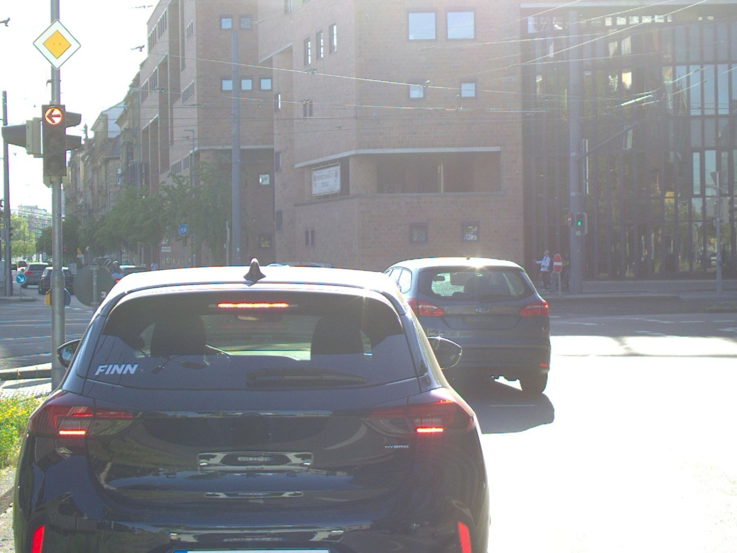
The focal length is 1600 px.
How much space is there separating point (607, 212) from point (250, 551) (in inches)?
2729

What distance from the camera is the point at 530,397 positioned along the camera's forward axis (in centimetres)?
1693

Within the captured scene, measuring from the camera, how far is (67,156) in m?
17.9

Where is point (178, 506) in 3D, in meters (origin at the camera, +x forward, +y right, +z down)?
(5.29, -0.63, 0.75)

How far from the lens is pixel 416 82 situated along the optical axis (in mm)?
74572

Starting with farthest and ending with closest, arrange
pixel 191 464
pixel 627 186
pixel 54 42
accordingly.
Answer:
pixel 627 186
pixel 54 42
pixel 191 464

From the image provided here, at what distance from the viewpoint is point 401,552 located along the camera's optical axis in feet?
17.6

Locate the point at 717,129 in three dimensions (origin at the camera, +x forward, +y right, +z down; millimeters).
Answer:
(71763, 15572, -6492)

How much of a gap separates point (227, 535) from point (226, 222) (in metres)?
72.9

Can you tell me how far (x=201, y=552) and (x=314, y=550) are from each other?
16.3 inches

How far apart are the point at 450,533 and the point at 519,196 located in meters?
69.8

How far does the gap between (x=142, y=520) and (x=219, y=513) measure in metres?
0.26

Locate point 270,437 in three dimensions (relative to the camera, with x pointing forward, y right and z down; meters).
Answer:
(5.29, -0.32, 0.53)

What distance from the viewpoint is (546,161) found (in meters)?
75.0

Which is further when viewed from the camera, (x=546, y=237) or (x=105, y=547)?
(x=546, y=237)

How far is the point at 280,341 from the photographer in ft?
18.7

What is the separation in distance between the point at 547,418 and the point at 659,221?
58866mm

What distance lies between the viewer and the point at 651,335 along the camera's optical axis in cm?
2967

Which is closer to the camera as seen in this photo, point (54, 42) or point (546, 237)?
point (54, 42)

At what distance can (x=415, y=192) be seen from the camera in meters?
74.7

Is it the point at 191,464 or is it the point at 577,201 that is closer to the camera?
the point at 191,464

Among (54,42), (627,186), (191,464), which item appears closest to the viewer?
(191,464)

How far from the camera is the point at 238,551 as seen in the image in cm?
520
